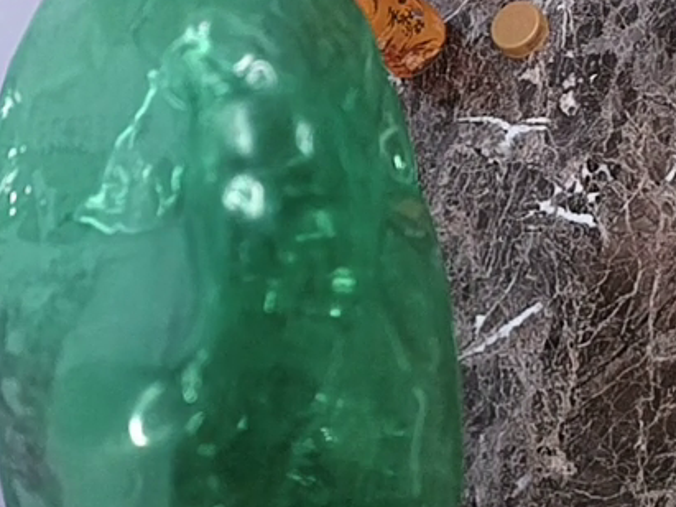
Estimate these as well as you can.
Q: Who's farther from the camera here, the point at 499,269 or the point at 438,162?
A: The point at 438,162.
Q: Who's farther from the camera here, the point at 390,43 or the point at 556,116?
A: The point at 390,43.
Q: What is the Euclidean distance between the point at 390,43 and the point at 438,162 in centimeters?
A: 8.9 cm.
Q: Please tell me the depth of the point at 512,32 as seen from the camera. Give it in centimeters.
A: 35.0 cm.
